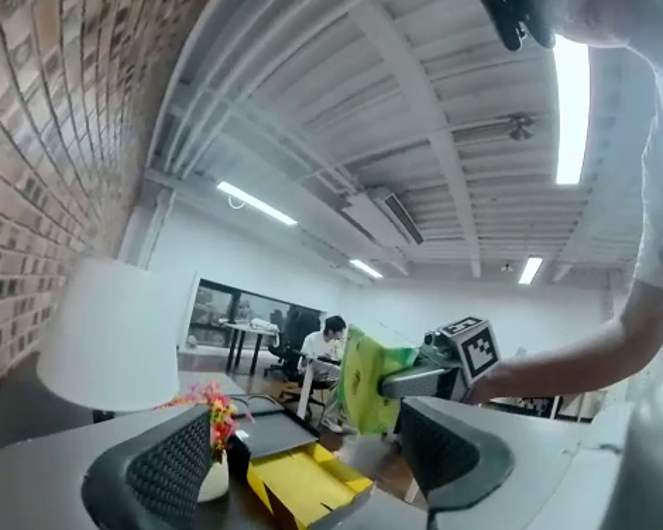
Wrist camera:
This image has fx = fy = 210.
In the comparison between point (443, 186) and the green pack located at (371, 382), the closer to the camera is the green pack located at (371, 382).
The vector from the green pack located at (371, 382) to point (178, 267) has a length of 355 cm.
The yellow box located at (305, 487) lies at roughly 29 cm from the camera.
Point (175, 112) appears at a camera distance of 141 cm.
